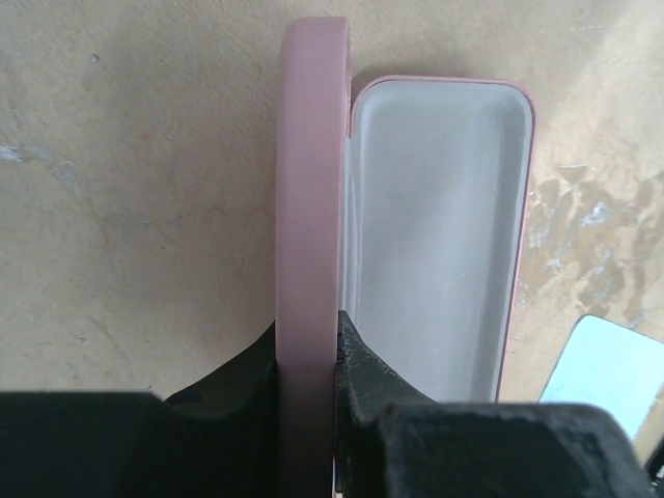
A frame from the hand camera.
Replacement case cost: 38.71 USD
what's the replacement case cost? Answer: The replacement case costs 38.71 USD.
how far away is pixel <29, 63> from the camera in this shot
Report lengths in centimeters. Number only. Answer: 11.7
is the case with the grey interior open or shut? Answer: It's open, with its grey inside showing.
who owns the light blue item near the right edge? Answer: Can't tell who owns it from the photo.
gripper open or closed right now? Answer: Closed on the pink part
